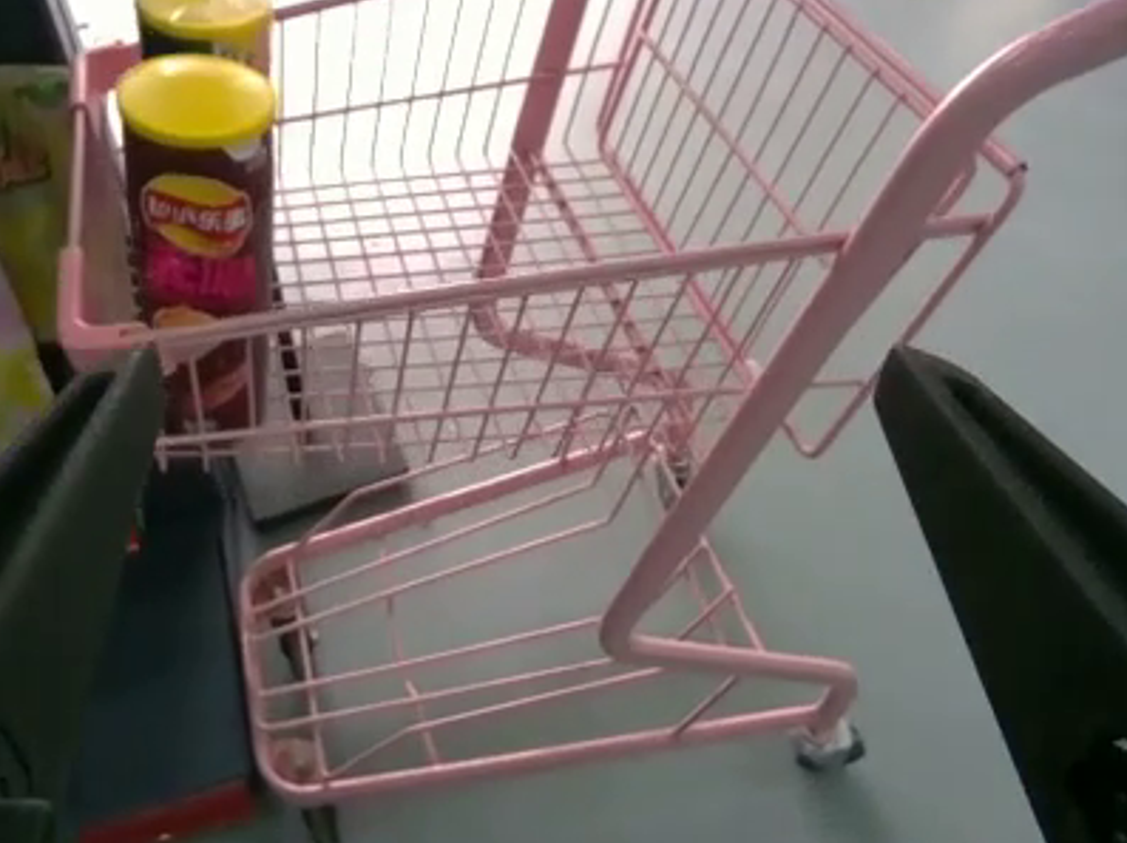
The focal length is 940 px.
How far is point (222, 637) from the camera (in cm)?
99.0
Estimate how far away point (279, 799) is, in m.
0.97
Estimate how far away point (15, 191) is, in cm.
68.9
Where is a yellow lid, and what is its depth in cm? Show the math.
Location: (200, 103)
Endpoints: (117, 102), (273, 102)
Size in pixels = 273 - 117 = 156 px
Actual size ≈ 6.5 cm
Depth = focal length × actual size / size in pixels = 940 × 6.5 / 156 = 39.2 cm
